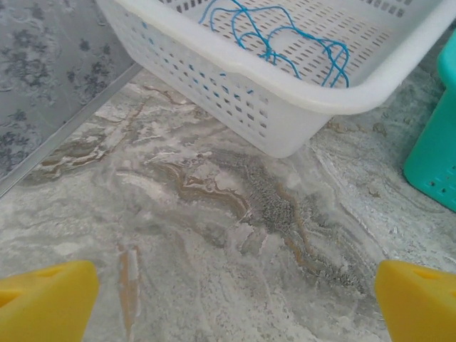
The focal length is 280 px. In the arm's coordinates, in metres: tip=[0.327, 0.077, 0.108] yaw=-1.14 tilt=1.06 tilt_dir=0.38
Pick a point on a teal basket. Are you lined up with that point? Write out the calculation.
Teal basket: pixel (429, 170)
Spot straight below the gripper: (221, 316)
Offset right in the picture: about 0.146 m
Offset up in the picture: about 0.092 m
Picture right, in the arm's axes = (cos(yaw), sin(yaw)) = (cos(-1.14), sin(-1.14)) = (0.418, -0.909)
Picture up, in the arm's axes = (-sin(yaw), cos(yaw)) = (0.909, 0.418)
Move = offset right * picture right + offset up * picture up = 0.146 * (0.418, -0.909) + 0.092 * (0.909, 0.418) = (0.145, -0.094) m
Goal = tip + move = (0.327, 0.077) + (0.145, -0.094) = (0.472, -0.017) m
Distance to move = sqrt(0.145^2 + (-0.094)^2) = 0.173 m
Lined up (within 0.02 m)? 0.173 >= 0.02, so no
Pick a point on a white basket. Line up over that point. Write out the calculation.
White basket: pixel (276, 110)
Spot straight below the gripper: (221, 316)
Offset right in the picture: about 0.024 m
Offset up in the picture: about 0.096 m
Picture right, in the arm's axes = (cos(yaw), sin(yaw)) = (cos(-1.14), sin(-1.14)) = (0.418, -0.909)
Picture up, in the arm's axes = (-sin(yaw), cos(yaw)) = (0.909, 0.418)
Move = offset right * picture right + offset up * picture up = 0.024 * (0.418, -0.909) + 0.096 * (0.909, 0.418) = (0.097, 0.018) m
Goal = tip + move = (0.327, 0.077) + (0.097, 0.018) = (0.424, 0.095) m
Distance to move = sqrt(0.097^2 + 0.018^2) = 0.099 m
Lined up before moving (within 0.02 m)? 0.099 >= 0.02, so no
